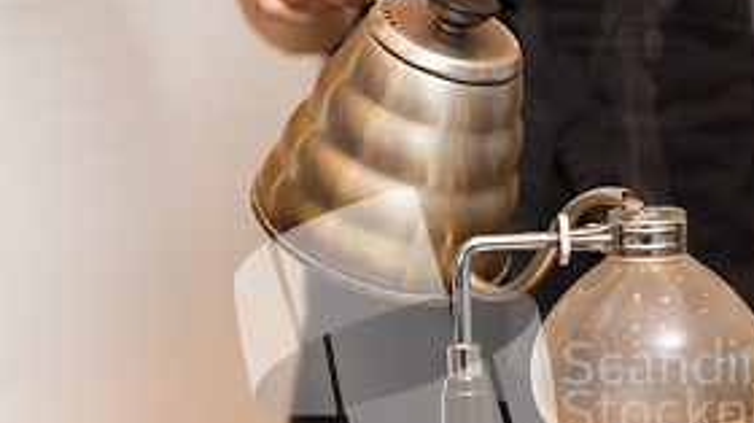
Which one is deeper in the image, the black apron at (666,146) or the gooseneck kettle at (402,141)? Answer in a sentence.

Between the gooseneck kettle at (402,141) and the black apron at (666,146), the object deeper in the scene is the black apron.

